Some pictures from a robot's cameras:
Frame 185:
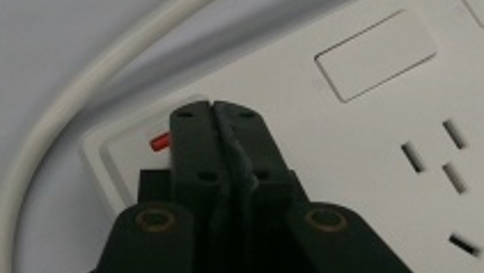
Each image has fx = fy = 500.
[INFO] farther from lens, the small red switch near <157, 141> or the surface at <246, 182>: the small red switch near <157, 141>
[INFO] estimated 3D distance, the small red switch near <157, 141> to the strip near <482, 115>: 3.2 inches
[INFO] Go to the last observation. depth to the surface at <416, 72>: 5.2 inches
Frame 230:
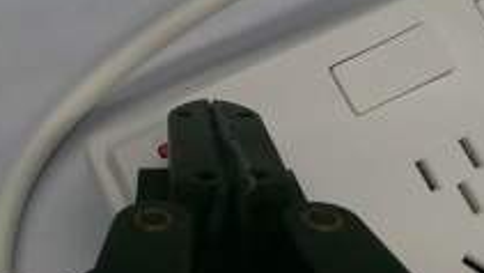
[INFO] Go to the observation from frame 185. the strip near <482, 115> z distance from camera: 5.2 inches
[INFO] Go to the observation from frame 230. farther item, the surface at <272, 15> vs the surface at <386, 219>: the surface at <272, 15>
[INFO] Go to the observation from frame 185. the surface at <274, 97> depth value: 4.9 inches
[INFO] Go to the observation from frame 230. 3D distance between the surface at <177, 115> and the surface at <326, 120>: 1.5 inches
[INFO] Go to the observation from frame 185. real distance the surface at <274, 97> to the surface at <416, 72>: 1.5 inches
